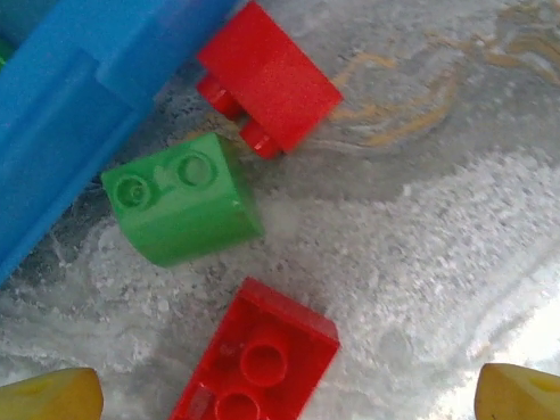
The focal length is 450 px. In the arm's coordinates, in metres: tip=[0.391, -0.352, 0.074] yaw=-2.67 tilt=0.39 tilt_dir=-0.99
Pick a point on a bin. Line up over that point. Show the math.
Bin: pixel (24, 167)
Where the gripper would land: (291, 340)
Error right in the image: about -0.053 m
Error up in the image: about 0.047 m
Image right, in the arm's axes = (cos(yaw), sin(yaw)) = (cos(-2.67), sin(-2.67)) = (-0.891, -0.454)
Image up, in the arm's axes = (-sin(yaw), cos(yaw)) = (0.454, -0.891)
Move = error right * image right + error up * image up = -0.053 * (-0.891, -0.454) + 0.047 * (0.454, -0.891) = (0.069, -0.018) m
Target = tip + move = (0.391, -0.352) + (0.069, -0.018) = (0.460, -0.370) m
Distance to move = sqrt(0.069^2 + (-0.018)^2) = 0.071 m
Already lined up (within 0.02 m)? 0.071 >= 0.02, so no
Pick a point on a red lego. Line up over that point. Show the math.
Red lego: pixel (240, 404)
Where the gripper would land: (291, 340)
Error right in the image: about -0.014 m
Error up in the image: about -0.017 m
Image right, in the arm's axes = (cos(yaw), sin(yaw)) = (cos(-2.67), sin(-2.67)) = (-0.891, -0.454)
Image up, in the arm's axes = (-sin(yaw), cos(yaw)) = (0.454, -0.891)
Move = error right * image right + error up * image up = -0.014 * (-0.891, -0.454) + (-0.017) * (0.454, -0.891) = (0.005, 0.022) m
Target = tip + move = (0.391, -0.352) + (0.005, 0.022) = (0.396, -0.330) m
Distance to move = sqrt(0.005^2 + 0.022^2) = 0.023 m
Already lined up (within 0.02 m)? 0.023 >= 0.02, so no
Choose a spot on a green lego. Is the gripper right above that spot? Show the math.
Green lego: pixel (183, 199)
Where the gripper would land: (291, 340)
Error right in the image: about -0.027 m
Error up in the image: about 0.040 m
Image right, in the arm's axes = (cos(yaw), sin(yaw)) = (cos(-2.67), sin(-2.67)) = (-0.891, -0.454)
Image up, in the arm's axes = (-sin(yaw), cos(yaw)) = (0.454, -0.891)
Move = error right * image right + error up * image up = -0.027 * (-0.891, -0.454) + 0.040 * (0.454, -0.891) = (0.042, -0.023) m
Target = tip + move = (0.391, -0.352) + (0.042, -0.023) = (0.433, -0.375) m
Distance to move = sqrt(0.042^2 + (-0.023)^2) = 0.048 m
Lined up (within 0.02 m)? 0.048 >= 0.02, so no
